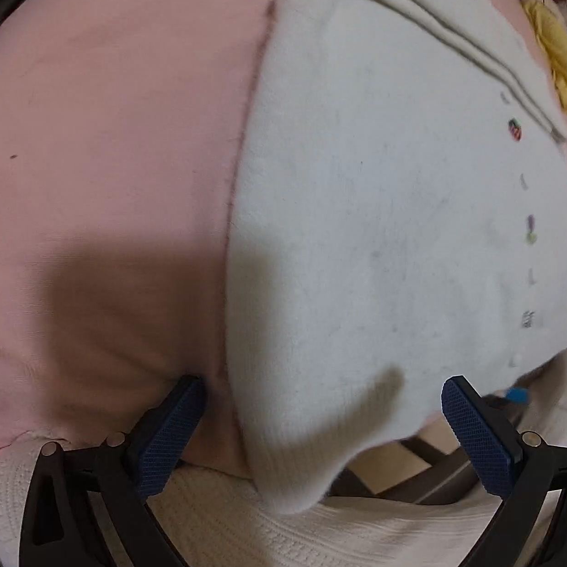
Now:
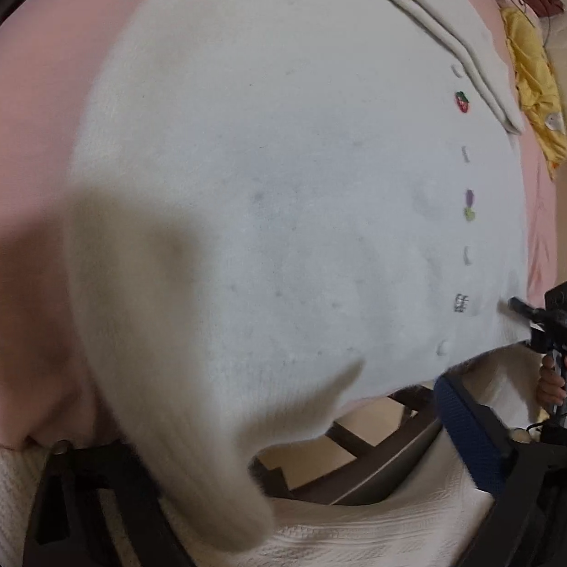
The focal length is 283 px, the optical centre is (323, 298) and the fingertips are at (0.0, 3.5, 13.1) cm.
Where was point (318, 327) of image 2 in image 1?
[423, 352]
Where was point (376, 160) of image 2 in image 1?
[458, 211]
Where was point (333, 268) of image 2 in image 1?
[433, 305]
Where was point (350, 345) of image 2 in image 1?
[446, 364]
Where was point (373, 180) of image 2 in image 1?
[457, 229]
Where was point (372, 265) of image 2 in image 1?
[460, 299]
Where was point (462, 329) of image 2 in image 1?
[529, 342]
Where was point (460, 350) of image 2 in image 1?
[528, 360]
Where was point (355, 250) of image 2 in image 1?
[448, 289]
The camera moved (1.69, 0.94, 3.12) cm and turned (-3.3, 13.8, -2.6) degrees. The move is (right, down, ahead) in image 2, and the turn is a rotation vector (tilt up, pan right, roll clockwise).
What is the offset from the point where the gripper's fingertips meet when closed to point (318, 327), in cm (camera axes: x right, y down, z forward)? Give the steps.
In image 1: (423, 352)
Lens distortion: too large to triangulate
Depth by eye ≈ 11.3 cm
Right of the camera = (x − centre x) × depth / focal length = (318 − 323) × 11.3 / 283 = -0.2 cm
Down from the camera = (y − centre y) × depth / focal length = (327 − 298) × 11.3 / 283 = 1.2 cm
Offset = (right, down, depth) − fingertips = (-0.2, 1.2, 11.3) − (0.0, 3.5, 13.1) = (-0.2, -2.3, -1.8) cm
Between the fingers? no
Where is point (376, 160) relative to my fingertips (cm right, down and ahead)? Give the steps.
In image 1: (458, 211)
Lens distortion: large, but it has little effect on this depth
Without the rotation = (458, 211) rotated by (3.3, -13.8, 2.6) degrees = (387, 205)
Disparity in y = 205 − 160 = 45 px
Pixels from centre = 205 − 298 = -93 px
Depth = (focal length × move down − pixels from centre × move ahead) / disparity = (283 × 0.94 − (-93) × 3.12) / 45 = (266.02 − (-290.16)) / 45 = 556.18 / 45 = 12.4 cm
Right of the camera ≈ 2.6 cm
Down from the camera ≈ -6.7 cm
Offset = (right, down, depth) − fingertips = (2.6, -6.7, 12.4) − (0.0, 3.5, 13.1) = (2.6, -10.2, -0.7) cm
Between the fingers? no
